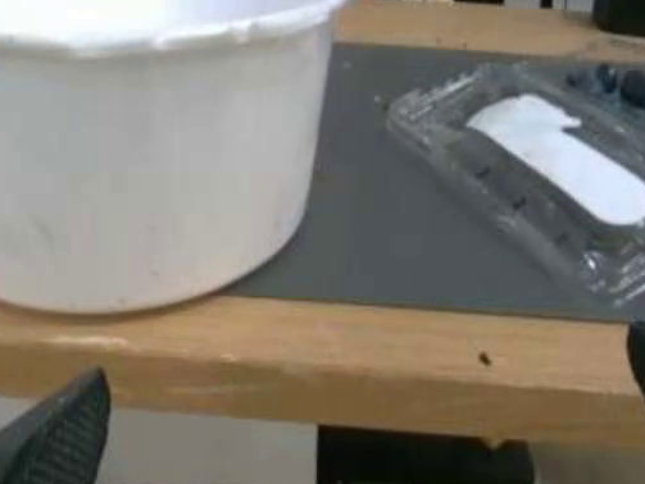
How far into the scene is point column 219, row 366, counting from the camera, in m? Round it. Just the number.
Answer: 0.24
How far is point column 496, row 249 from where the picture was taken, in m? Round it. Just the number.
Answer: 0.31
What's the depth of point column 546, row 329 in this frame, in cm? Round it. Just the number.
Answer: 26
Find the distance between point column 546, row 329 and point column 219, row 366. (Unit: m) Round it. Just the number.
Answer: 0.14
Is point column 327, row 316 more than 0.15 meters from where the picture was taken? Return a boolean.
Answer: True
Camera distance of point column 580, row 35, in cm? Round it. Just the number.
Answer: 73
